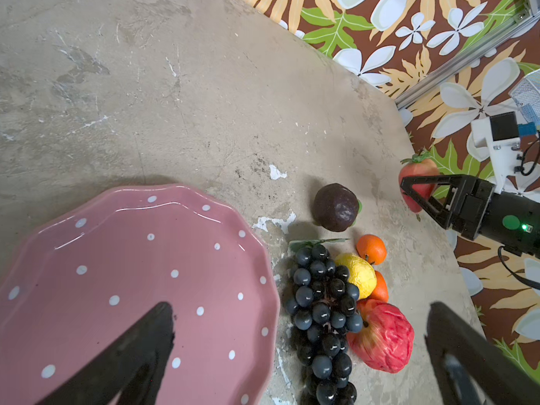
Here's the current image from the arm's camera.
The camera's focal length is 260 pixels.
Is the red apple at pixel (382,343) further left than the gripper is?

no

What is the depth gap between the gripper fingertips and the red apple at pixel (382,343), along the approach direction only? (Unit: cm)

Approximately 10.6 centimetres.

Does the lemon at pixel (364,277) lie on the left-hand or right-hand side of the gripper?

I'm going with right.

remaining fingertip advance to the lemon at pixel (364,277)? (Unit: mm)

Roughly 161 millimetres ahead of the tips.

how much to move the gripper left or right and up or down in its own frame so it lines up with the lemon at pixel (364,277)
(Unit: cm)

The sideways and vertical offset from the gripper's axis to the lemon at pixel (364,277) is 7.7 centimetres to the right and 15.8 centimetres down.

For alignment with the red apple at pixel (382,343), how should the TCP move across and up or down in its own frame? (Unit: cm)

Go 8.8 centimetres to the right and 18.9 centimetres down.

